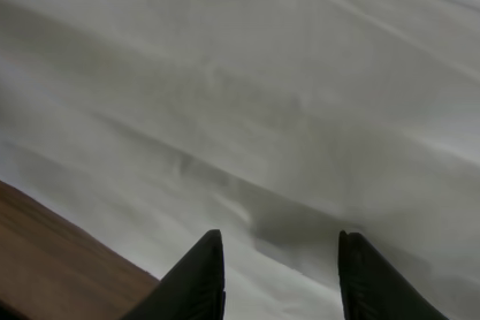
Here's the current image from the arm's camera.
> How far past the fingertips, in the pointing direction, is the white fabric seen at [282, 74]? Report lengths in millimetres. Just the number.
20
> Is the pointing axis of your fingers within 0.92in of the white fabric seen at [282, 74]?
nope
